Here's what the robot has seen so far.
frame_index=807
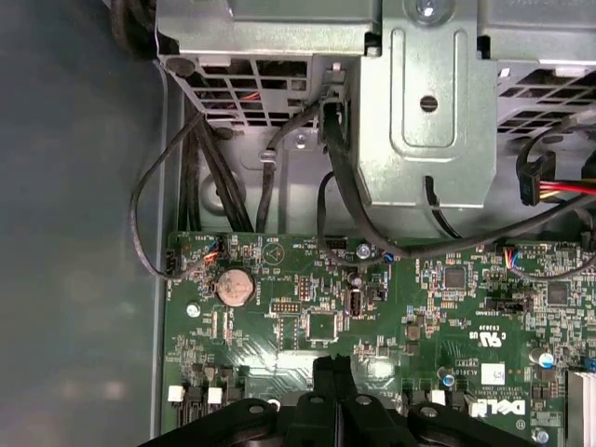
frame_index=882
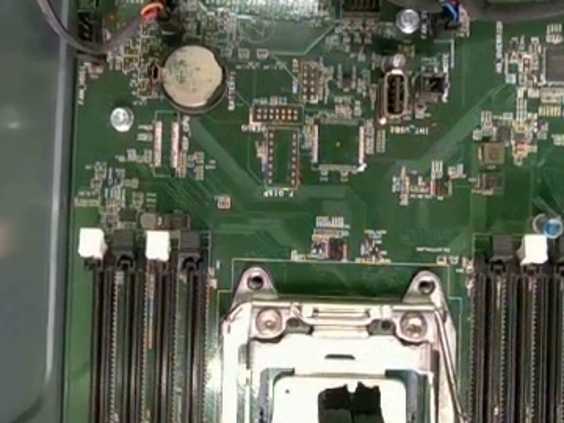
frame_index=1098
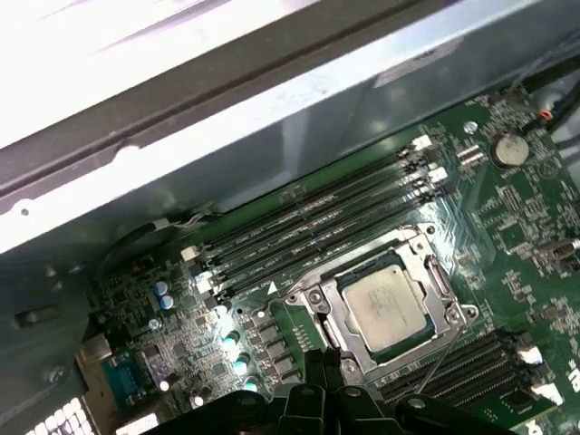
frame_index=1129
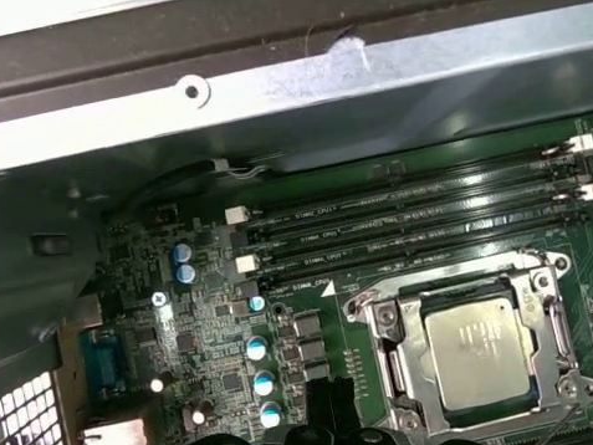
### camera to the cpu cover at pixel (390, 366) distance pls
about 212 mm

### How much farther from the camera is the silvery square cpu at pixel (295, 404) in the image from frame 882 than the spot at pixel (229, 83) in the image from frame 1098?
127 mm

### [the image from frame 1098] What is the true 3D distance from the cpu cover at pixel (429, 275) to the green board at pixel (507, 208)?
about 67 mm

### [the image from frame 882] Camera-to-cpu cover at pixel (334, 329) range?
about 200 mm

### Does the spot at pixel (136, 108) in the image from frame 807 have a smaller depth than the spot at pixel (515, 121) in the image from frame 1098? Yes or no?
yes

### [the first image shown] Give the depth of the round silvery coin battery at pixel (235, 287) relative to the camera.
about 201 mm

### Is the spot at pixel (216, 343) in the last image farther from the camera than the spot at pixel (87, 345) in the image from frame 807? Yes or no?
yes

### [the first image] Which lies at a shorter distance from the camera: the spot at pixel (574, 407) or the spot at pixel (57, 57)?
the spot at pixel (57, 57)

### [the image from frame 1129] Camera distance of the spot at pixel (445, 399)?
about 210 mm

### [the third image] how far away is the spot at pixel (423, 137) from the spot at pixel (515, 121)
about 70 mm

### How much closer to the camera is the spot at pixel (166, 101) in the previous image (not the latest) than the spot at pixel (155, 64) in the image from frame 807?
119 mm

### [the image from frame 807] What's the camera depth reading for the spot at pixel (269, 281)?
about 207 mm

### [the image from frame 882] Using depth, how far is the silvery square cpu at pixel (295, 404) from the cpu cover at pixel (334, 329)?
about 26 mm

